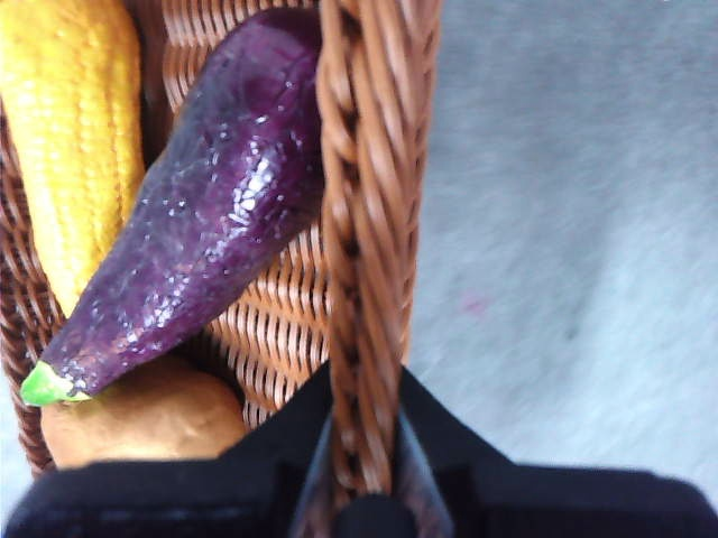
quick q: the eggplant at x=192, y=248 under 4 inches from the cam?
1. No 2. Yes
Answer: 1. No
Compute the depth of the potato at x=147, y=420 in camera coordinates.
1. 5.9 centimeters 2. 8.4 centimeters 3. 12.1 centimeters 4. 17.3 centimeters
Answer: 4. 17.3 centimeters
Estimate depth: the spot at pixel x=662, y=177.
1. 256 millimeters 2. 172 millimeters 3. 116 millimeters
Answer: 2. 172 millimeters
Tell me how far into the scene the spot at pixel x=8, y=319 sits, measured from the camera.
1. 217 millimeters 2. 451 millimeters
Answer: 1. 217 millimeters
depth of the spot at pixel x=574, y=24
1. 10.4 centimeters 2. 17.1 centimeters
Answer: 2. 17.1 centimeters
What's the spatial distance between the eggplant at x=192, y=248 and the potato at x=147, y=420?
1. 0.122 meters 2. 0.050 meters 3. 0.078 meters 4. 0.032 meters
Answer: 3. 0.078 meters
